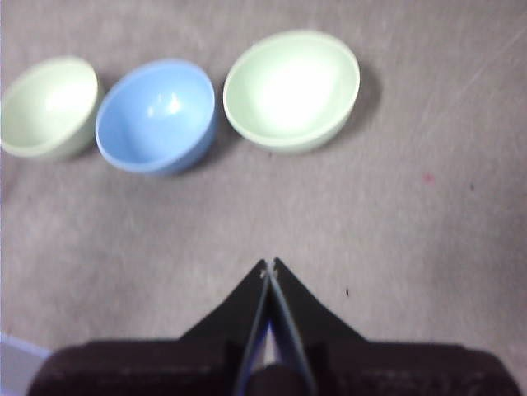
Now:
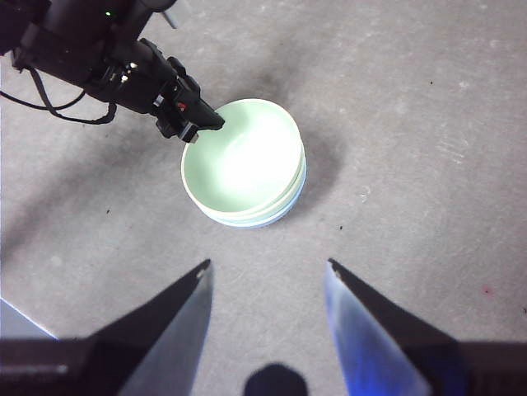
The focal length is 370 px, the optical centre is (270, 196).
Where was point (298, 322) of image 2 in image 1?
[240, 257]
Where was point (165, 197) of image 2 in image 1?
[87, 169]
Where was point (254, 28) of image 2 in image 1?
out of view
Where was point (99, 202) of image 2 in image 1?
[19, 191]
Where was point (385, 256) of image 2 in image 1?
[319, 169]
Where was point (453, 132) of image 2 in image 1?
[368, 34]
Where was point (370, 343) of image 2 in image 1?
on the gripper
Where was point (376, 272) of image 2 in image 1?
[312, 188]
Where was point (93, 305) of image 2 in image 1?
[26, 294]
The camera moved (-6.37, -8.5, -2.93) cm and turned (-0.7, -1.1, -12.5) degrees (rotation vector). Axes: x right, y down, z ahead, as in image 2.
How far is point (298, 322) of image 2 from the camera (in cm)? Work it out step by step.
Same point in image 1: (240, 257)
Lens distortion: small
Without the rotation = (240, 257) rotated by (0.7, 1.1, 12.5) degrees = (235, 245)
Shift in y = 245 - 322 = -77 px
Pixels from centre = 245 - 196 = 49 px
Depth = (focal length * move down - pixels from centre * move ahead) / shift = (370 * (-8.5) - 49 * (-2.93)) / (-77) = (-3145 - (-143.57)) / (-77) = -3001.43 / (-77) = 39.0 cm
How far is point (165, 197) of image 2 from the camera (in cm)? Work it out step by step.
Same point in image 1: (87, 169)
Lens distortion: small
Without the rotation = (87, 169) rotated by (0.7, 1.1, 12.5) degrees = (106, 127)
Shift in y = 127 - 197 = -70 px
Pixels from centre = 127 - 196 = -69 px
Depth = (focal length * move down - pixels from centre * move ahead) / shift = (370 * (-8.5) - (-69) * (-2.93)) / (-70) = (-3145 - 202.17) / (-70) = -3347.17 / (-70) = 47.8 cm
